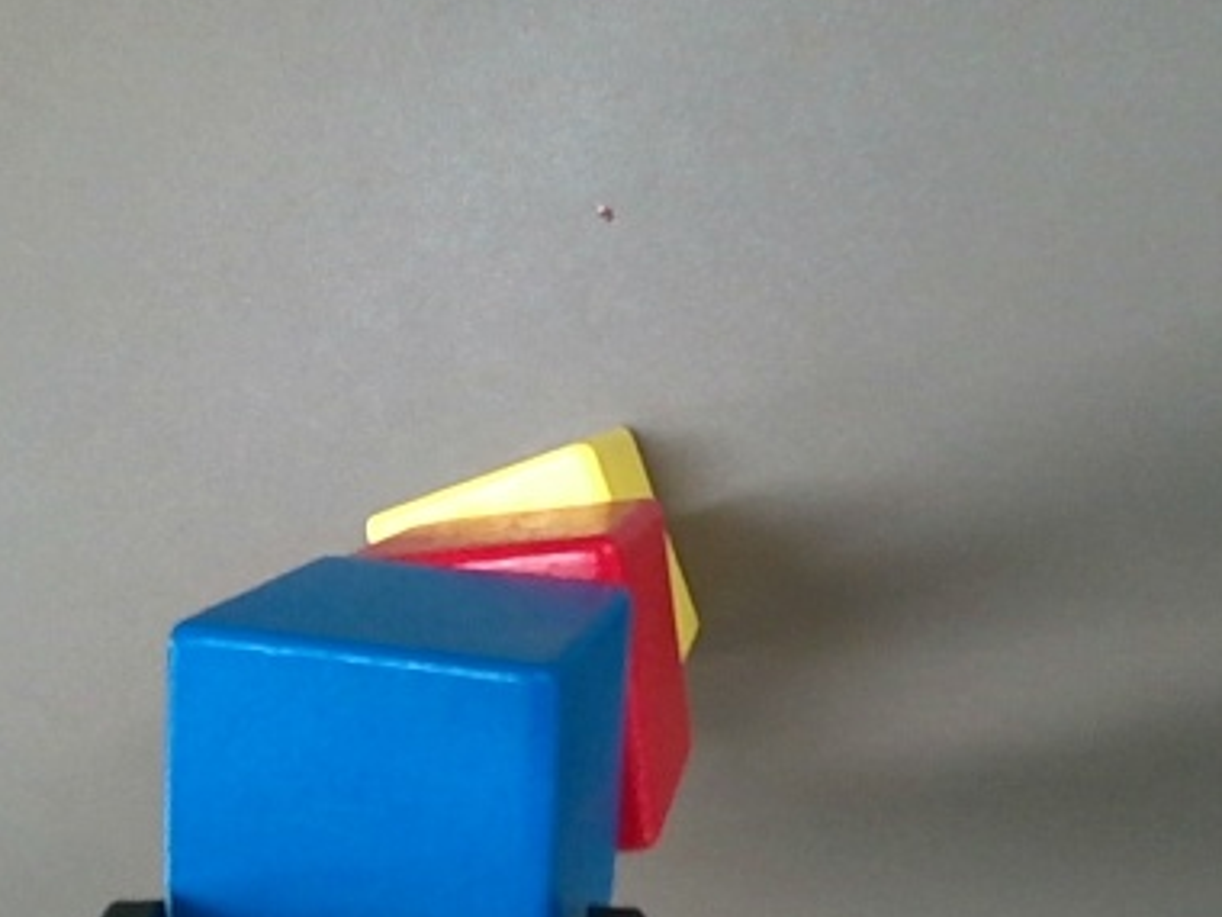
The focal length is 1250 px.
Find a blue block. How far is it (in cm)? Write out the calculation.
Location: (384, 799)
Opposite edges: (166, 784), (614, 834)
Size in the image = √((614 − 166)² + (834 − 784)²) = 451 px
True size ≈ 6.0 cm
Depth = focal length × true size ÷ size in the image = 1250 × 6.0 ÷ 451 = 16.6 cm
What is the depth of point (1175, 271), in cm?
24.7
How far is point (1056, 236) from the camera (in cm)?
25.2
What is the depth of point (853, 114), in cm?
25.9
